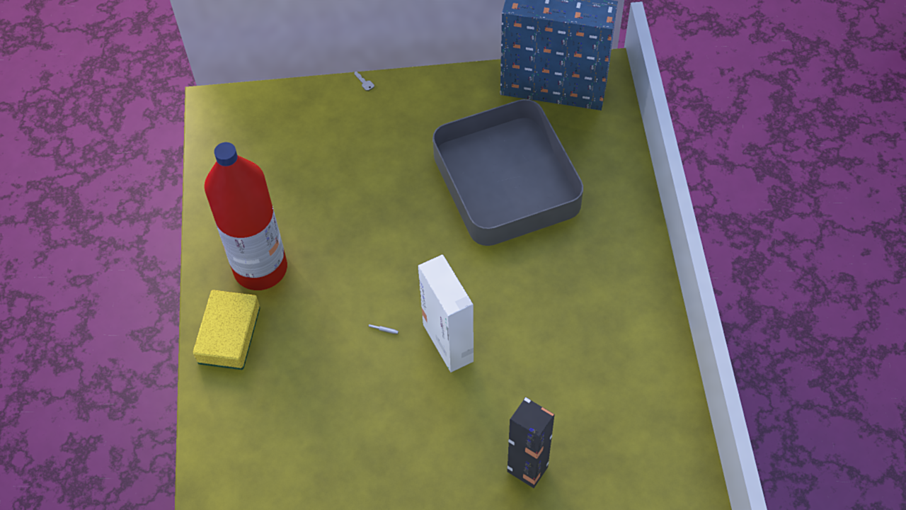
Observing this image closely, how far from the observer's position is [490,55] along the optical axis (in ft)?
7.620

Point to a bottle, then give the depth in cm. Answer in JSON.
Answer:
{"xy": [245, 219], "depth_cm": 173.5}

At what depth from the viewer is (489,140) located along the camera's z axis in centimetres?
204.6

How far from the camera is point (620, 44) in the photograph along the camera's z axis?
3179 mm

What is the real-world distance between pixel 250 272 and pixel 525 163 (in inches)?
19.65

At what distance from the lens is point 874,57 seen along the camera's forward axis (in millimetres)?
3137

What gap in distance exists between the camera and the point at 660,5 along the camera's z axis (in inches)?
127.90

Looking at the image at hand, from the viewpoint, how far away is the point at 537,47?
6.483ft

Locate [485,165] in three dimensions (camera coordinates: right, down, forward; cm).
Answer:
(5.5, -15.1, 201.9)

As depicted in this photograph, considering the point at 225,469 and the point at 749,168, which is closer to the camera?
the point at 225,469

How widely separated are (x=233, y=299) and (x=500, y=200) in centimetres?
46.5

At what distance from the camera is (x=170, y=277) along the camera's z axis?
2.828 m

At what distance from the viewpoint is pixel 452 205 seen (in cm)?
198.2

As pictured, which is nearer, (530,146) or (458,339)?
(458,339)

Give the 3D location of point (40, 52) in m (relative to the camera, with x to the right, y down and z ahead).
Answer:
(-1.102, -0.542, 3.205)

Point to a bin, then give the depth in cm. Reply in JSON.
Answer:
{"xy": [507, 172], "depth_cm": 201.1}

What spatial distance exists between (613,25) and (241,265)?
700 mm

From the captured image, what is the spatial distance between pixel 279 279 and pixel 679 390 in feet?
2.123

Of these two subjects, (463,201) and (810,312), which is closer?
(463,201)
